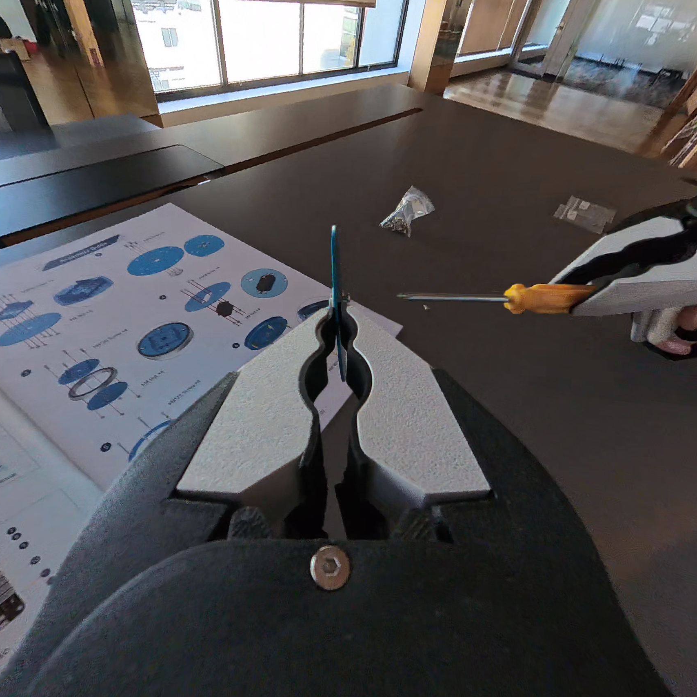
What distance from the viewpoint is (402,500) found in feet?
0.22

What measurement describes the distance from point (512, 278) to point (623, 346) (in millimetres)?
112

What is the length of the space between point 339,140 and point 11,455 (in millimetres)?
568

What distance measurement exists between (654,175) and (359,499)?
0.81 meters

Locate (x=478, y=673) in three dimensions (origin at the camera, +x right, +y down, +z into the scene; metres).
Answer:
(0.016, 0.040, 0.042)

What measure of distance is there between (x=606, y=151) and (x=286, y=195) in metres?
0.70

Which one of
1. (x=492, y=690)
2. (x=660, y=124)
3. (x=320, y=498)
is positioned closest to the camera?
(x=492, y=690)

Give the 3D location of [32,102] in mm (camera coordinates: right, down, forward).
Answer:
(-1350, -1053, 1332)

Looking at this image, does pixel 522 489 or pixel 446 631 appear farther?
pixel 522 489

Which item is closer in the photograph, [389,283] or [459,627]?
[459,627]

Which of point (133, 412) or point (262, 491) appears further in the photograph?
point (133, 412)

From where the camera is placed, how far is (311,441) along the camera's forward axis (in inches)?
2.98

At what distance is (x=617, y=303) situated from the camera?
0.19 m

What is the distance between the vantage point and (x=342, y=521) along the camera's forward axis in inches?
6.92

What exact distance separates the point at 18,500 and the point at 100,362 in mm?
87

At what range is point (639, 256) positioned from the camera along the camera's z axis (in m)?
0.22

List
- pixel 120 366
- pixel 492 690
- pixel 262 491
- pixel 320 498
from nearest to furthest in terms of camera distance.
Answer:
pixel 492 690 → pixel 262 491 → pixel 320 498 → pixel 120 366

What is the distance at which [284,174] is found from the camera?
0.43 meters

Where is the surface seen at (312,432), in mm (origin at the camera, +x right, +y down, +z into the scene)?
(-9, 19, 77)

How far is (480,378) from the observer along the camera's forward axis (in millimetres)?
252

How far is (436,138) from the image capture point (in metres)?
0.61

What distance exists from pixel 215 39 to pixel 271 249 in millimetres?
4237

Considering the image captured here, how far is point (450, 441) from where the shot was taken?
0.08 m
